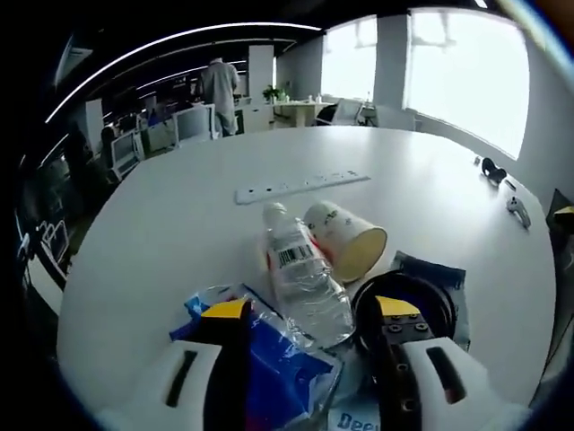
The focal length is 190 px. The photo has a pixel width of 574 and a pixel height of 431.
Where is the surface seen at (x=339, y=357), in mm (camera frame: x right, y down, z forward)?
(28, 113, 126)

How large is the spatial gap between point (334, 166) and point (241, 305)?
410 mm

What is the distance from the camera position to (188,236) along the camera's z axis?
9.61 inches

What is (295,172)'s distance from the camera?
16.21 inches

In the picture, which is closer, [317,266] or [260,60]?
[317,266]

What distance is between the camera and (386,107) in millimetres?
1185

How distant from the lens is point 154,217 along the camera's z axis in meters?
0.278

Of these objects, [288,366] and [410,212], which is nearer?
[288,366]

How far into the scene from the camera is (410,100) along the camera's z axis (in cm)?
196.2

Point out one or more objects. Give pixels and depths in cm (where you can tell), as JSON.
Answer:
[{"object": "white worktop", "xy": [161, 242], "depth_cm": 22.9}, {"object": "white power strip", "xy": [300, 187], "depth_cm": 35.9}, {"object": "water bottle", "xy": [303, 278]}, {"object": "tipped paper cup", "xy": [345, 238], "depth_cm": 16.6}, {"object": "blue plastic packet", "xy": [269, 355], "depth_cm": 11.3}]

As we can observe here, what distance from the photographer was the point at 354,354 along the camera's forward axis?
0.126m

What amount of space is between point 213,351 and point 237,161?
49.7 cm

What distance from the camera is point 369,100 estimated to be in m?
2.605

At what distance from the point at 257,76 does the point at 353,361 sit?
5881mm

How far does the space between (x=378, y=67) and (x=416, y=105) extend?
92.1 cm

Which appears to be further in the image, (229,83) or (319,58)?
(319,58)

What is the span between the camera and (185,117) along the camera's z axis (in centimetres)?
132.9

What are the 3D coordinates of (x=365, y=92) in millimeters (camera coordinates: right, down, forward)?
(1034, -2221, 2618)
